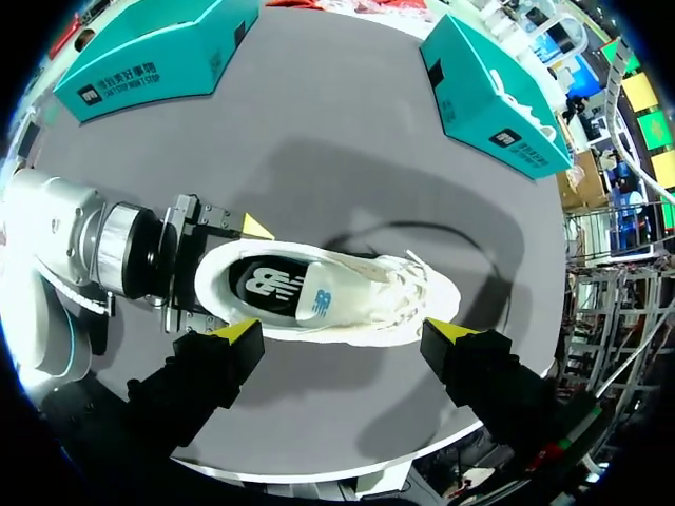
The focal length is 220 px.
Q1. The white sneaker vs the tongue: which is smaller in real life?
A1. The tongue.

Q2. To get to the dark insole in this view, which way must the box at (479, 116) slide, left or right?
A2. Left.

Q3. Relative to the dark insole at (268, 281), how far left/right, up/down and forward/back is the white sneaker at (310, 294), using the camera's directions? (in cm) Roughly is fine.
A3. 5 cm to the right, 0 cm down, 3 cm back.

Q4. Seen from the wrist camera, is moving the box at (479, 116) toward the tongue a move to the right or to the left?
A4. Left.

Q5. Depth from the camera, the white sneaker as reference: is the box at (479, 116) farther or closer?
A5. Farther.

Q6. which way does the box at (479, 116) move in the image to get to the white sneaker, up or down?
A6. Down.

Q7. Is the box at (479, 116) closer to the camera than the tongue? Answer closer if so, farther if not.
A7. Farther.

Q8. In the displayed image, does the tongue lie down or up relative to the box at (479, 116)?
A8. Down.

